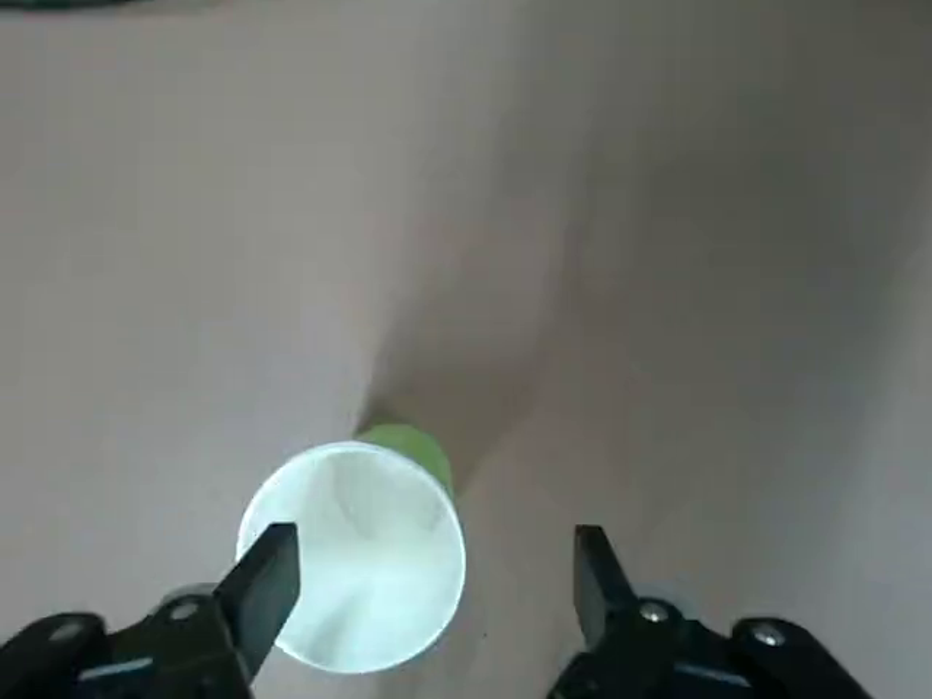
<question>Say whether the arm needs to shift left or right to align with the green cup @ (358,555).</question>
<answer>Left</answer>
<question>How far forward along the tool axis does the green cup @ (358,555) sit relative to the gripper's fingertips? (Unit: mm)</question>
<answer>63 millimetres</answer>
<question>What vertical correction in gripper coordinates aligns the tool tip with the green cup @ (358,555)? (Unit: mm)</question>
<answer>Down by 37 millimetres</answer>
